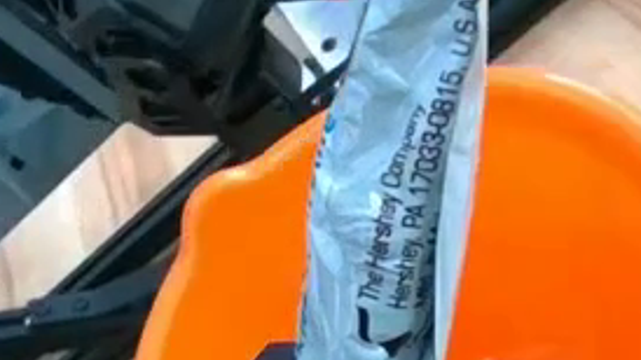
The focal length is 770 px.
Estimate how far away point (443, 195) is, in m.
0.073
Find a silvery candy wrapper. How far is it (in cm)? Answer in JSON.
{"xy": [389, 244], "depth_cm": 7.5}
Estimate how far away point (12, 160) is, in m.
2.442
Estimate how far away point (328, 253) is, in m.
0.079
